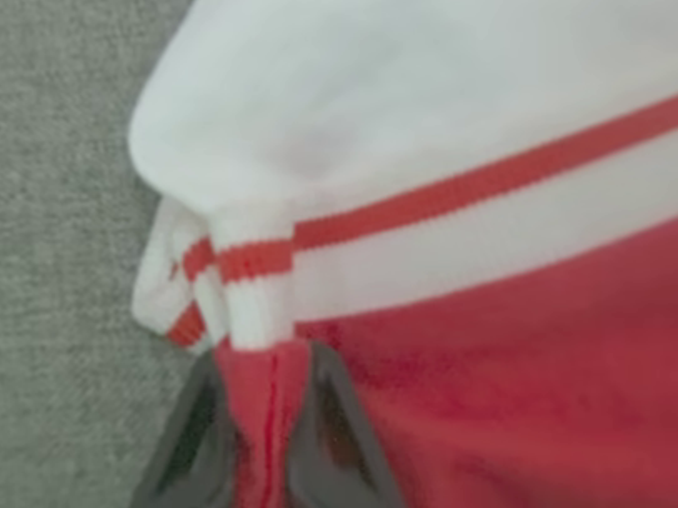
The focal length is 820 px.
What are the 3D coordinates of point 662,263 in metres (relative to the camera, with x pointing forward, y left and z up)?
(0.101, -0.038, -0.001)

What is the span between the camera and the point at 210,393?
0.086m

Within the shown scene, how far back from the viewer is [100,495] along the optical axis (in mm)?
89

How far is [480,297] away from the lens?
0.097m

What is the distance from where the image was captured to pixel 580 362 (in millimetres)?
96

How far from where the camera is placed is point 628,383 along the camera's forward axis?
0.314 feet

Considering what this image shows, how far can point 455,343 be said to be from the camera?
9.5 centimetres

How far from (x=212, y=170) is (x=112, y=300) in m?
0.021

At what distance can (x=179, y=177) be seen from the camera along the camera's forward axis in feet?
0.321

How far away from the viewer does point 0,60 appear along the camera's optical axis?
0.120m

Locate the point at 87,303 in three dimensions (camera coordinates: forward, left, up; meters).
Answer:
(0.101, 0.032, -0.006)

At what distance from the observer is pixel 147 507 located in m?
0.073

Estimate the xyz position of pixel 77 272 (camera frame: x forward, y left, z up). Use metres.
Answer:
(0.103, 0.034, -0.002)

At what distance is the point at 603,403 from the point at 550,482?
0.012 m
